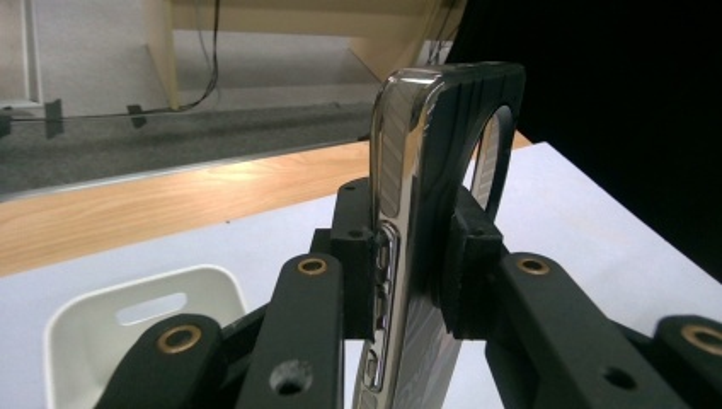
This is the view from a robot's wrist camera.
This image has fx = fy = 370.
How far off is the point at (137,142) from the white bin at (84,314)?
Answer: 127.9 cm
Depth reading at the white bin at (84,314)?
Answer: 28.7 cm
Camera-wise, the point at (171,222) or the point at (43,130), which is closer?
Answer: the point at (171,222)
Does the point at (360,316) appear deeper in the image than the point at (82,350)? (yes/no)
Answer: no
